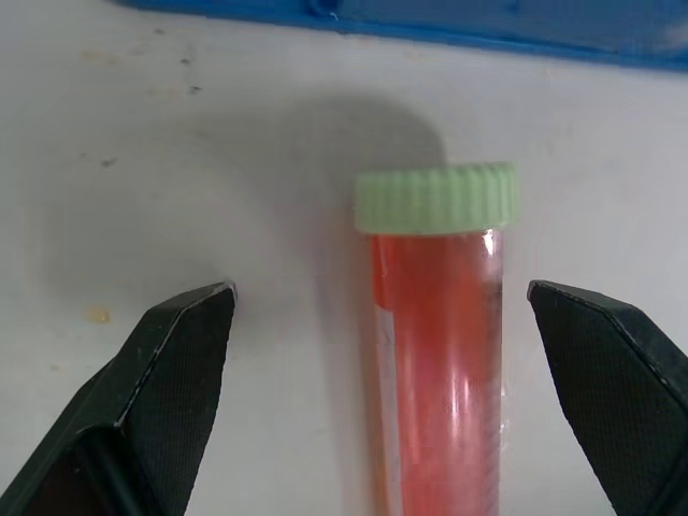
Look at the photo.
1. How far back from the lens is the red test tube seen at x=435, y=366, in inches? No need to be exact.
approximately 4 in
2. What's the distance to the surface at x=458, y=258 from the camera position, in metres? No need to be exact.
approximately 0.09 m
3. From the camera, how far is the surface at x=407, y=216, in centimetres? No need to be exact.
approximately 9 cm
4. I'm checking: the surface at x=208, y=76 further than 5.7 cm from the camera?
yes
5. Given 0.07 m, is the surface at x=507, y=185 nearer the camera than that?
no
